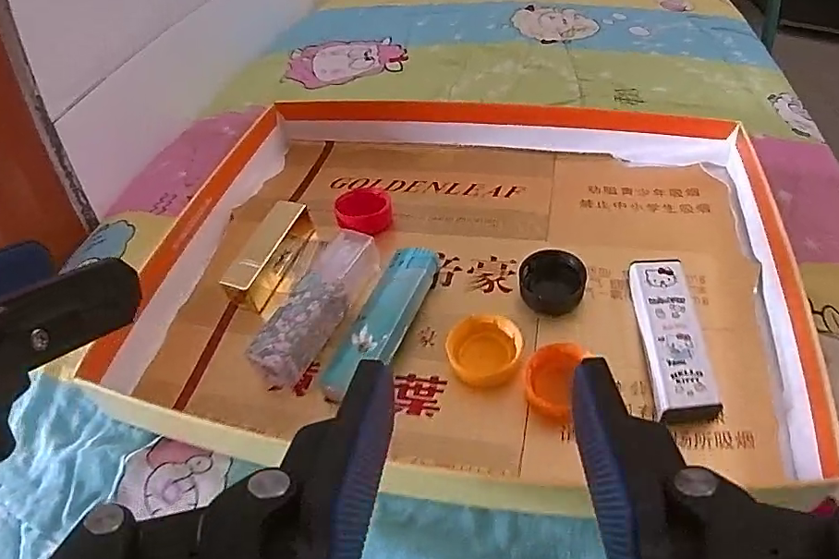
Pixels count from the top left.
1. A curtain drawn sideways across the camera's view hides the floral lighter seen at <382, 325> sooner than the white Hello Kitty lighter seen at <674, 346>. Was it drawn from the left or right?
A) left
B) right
A)
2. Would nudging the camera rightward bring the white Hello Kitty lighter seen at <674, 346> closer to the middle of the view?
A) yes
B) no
A)
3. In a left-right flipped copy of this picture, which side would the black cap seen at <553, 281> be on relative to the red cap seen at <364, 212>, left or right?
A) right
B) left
B)
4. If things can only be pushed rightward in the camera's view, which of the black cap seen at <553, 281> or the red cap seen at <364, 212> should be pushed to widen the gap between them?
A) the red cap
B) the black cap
B)
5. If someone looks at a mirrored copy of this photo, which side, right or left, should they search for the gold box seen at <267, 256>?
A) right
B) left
A)
